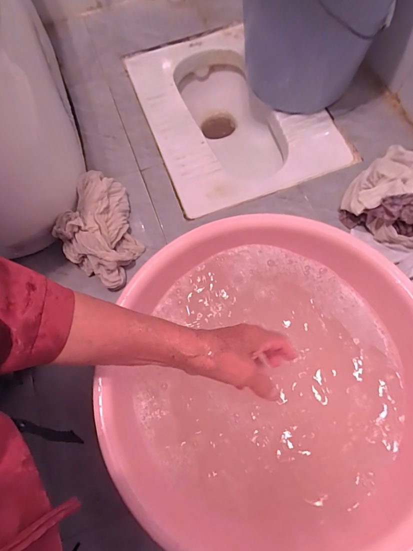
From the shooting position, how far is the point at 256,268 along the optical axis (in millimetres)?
522

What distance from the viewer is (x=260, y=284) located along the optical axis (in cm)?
51.8

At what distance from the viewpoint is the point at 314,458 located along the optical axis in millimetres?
441

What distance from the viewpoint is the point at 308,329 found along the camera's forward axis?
1.661 feet

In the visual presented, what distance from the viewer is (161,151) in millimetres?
775

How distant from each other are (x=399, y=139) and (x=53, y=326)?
2.576ft

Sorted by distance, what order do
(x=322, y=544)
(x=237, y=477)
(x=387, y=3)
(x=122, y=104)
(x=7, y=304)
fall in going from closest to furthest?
(x=7, y=304) → (x=322, y=544) → (x=237, y=477) → (x=387, y=3) → (x=122, y=104)

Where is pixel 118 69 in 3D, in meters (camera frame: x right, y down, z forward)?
(-0.238, -0.555, 0.895)

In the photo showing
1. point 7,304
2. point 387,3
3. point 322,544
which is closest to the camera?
point 7,304

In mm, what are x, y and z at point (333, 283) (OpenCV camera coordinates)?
(201, 12, 526)

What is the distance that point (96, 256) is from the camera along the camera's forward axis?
604 millimetres

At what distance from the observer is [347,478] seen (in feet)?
1.389

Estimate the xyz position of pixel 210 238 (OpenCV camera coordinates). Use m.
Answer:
(0.006, -0.056, 0.498)

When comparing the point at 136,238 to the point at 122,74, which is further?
the point at 122,74

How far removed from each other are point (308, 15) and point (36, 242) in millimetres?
620

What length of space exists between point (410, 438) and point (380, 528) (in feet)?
0.412

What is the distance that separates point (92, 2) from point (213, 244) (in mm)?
1018

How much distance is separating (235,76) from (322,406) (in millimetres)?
899

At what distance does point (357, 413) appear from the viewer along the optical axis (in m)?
0.461

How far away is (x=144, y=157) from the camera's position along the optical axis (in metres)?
0.776

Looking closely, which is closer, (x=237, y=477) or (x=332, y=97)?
(x=237, y=477)

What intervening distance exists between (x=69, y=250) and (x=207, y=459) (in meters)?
0.437

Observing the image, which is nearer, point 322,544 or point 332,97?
point 322,544
